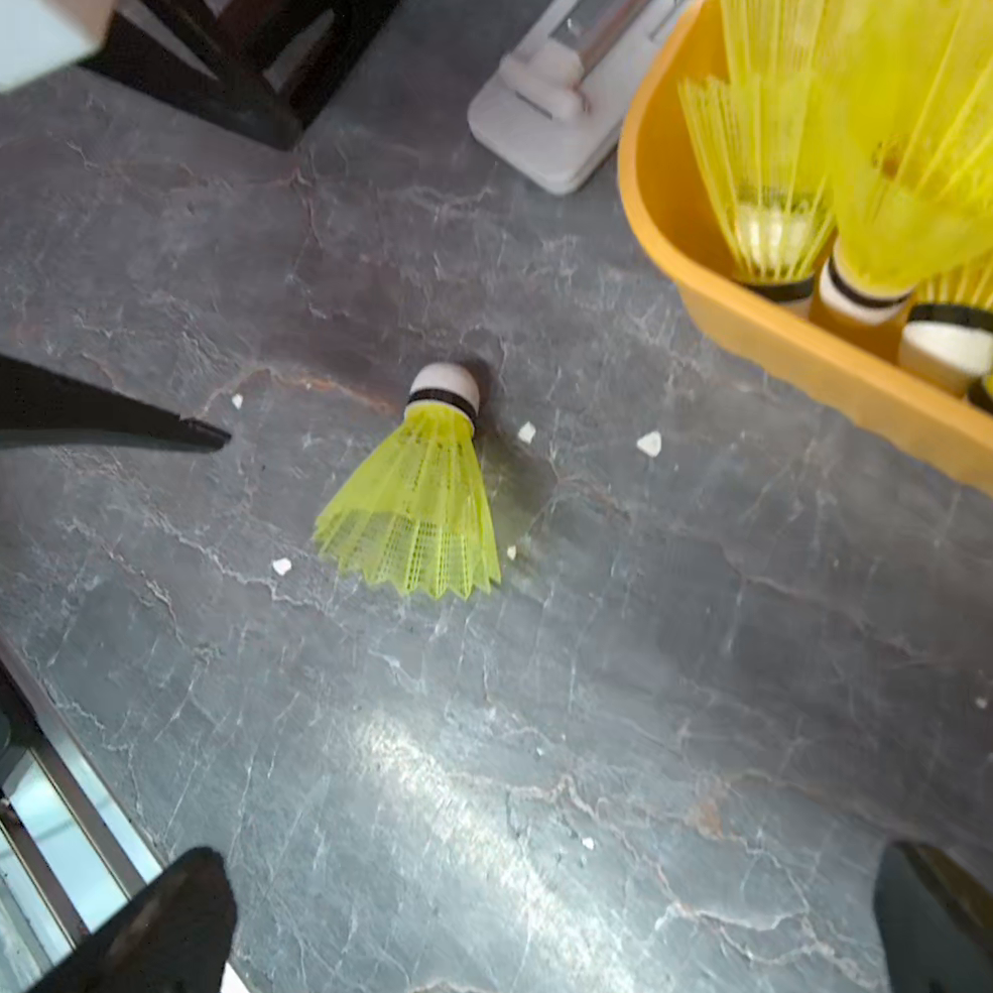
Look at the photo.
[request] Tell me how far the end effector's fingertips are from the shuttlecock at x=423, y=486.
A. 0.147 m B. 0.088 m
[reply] A
